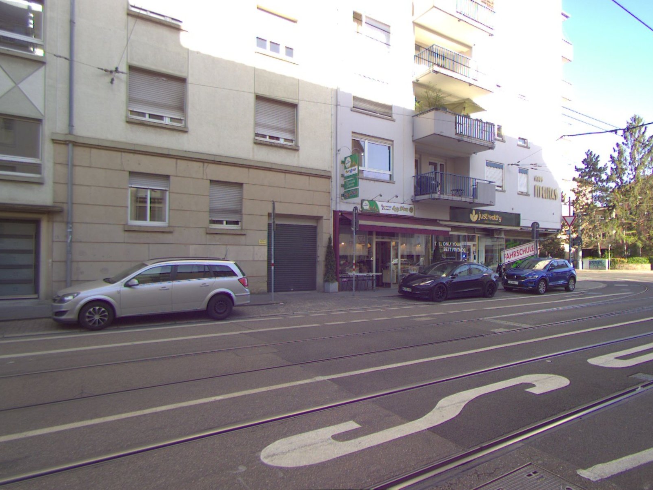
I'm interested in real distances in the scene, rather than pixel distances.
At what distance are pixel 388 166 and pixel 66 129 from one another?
1222cm

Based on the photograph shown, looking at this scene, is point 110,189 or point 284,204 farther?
point 284,204

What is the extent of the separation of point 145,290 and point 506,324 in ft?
26.9

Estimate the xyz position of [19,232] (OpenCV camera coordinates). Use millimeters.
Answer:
(-8726, -329, 11970)

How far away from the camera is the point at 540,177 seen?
24488 millimetres

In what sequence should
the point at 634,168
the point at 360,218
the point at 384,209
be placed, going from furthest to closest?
1. the point at 634,168
2. the point at 384,209
3. the point at 360,218

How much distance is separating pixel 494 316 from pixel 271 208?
8903 mm

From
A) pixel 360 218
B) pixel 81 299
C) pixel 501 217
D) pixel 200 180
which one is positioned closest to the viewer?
pixel 81 299

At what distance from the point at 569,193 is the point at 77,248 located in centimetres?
7475

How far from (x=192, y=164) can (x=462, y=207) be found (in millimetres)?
13607

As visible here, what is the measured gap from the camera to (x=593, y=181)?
55284 mm

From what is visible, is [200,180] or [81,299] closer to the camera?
[81,299]

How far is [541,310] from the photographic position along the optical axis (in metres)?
10.2

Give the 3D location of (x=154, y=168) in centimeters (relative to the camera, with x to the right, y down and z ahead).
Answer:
(-555, -236, 1332)

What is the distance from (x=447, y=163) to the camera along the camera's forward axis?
71.8ft

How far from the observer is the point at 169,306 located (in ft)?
32.3

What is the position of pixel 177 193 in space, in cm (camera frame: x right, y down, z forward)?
(-493, -163, 1366)

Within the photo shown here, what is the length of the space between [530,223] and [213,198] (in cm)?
1649

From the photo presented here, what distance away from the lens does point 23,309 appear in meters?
10.4

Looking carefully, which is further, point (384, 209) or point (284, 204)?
point (384, 209)

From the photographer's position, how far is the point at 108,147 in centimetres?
1269

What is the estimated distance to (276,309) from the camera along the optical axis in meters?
11.6

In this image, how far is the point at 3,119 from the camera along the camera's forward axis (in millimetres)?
13560
